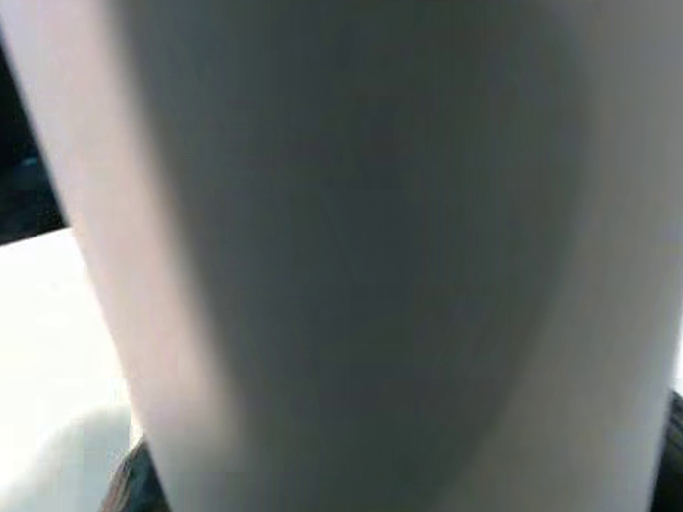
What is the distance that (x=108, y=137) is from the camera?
0.048 metres

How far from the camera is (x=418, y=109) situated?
43 mm

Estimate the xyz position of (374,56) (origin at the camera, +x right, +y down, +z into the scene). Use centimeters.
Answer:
(0.2, -1.4, 4.1)

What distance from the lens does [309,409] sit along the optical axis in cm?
5.2

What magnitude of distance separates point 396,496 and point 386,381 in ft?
0.045

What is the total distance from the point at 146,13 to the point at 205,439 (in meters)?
0.038

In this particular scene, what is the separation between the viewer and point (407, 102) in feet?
0.140

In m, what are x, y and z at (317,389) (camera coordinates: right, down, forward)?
(-0.002, 0.011, 0.051)

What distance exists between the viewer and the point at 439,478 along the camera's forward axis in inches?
2.19

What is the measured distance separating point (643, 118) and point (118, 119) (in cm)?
4.2

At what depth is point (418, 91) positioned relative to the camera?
0.042 meters

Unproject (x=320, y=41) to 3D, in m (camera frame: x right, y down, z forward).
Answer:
(-0.001, -0.015, 0.041)

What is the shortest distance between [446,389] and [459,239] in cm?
1.3

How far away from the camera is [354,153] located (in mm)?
43

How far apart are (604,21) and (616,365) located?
1.19 inches

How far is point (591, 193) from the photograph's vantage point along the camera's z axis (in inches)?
1.89

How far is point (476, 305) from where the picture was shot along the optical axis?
0.160ft
